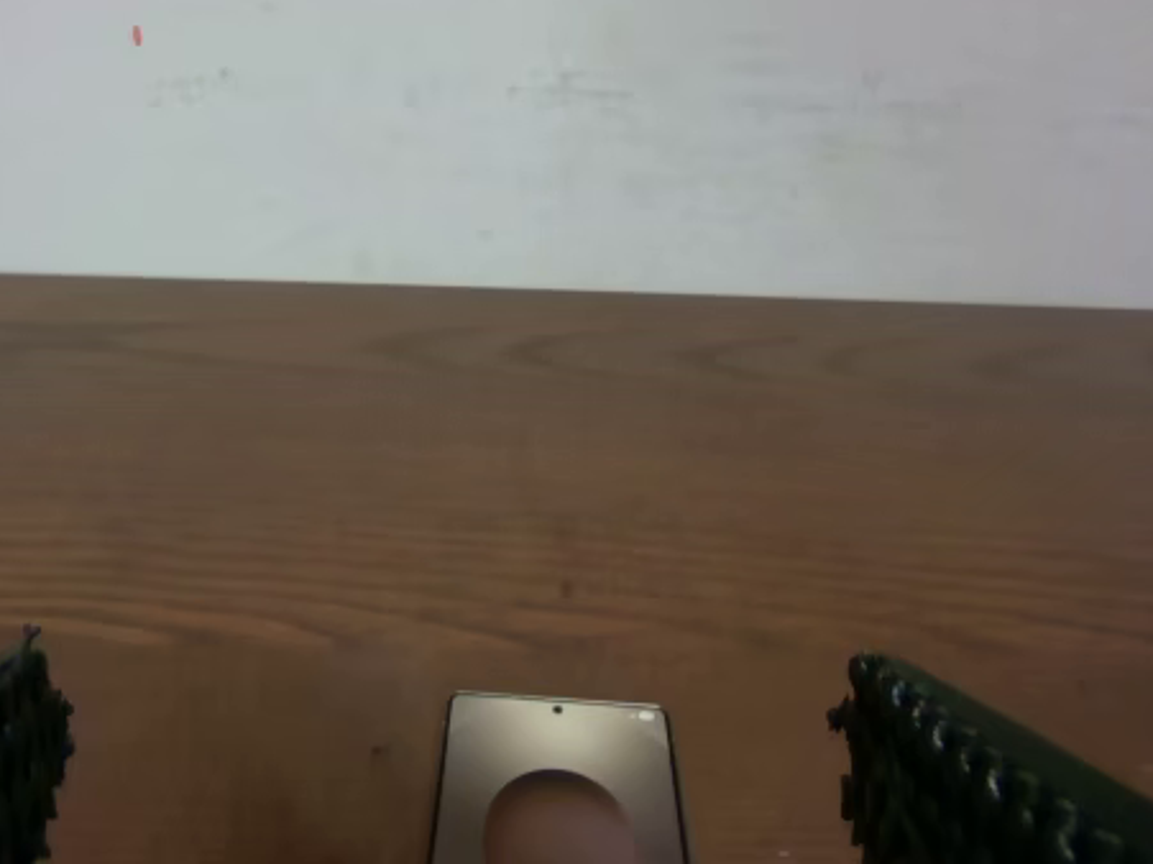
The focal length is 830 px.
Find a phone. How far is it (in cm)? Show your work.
Pixel: (558, 783)
Edge pixels: (441, 778), (676, 778)
Apparent size = 676 - 441 = 235 px
Real size: about 7.7 cm
Distance from the camera = focal length * real size / apparent size = 830 * 7.7 / 235 = 27.2 cm
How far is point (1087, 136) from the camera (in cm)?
58.4
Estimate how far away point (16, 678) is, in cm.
8.4
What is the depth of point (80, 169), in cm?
57.6
